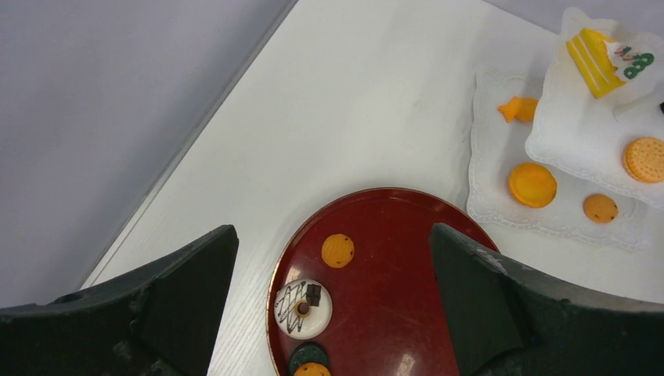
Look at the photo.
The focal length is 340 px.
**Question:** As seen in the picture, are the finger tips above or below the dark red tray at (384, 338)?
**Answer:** above

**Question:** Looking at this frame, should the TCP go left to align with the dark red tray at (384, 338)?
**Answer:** no

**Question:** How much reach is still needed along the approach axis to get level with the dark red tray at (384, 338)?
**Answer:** 38 mm

